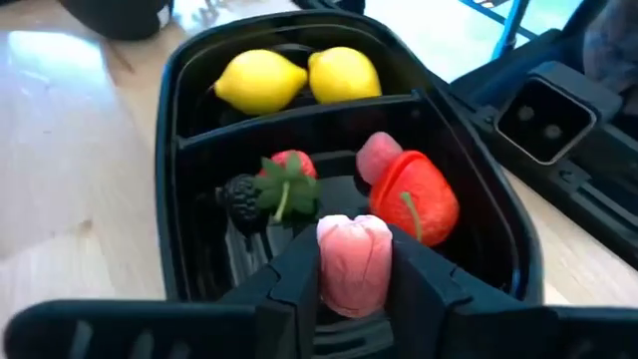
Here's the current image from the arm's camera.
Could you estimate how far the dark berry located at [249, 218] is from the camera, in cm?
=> 18.1 cm
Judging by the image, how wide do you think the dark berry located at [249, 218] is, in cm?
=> 1.7 cm
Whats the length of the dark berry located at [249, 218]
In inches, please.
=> 1.3 in
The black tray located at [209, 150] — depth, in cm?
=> 17.8 cm
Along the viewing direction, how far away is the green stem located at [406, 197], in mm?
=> 158 mm
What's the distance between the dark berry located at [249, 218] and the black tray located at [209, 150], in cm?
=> 4.4 cm
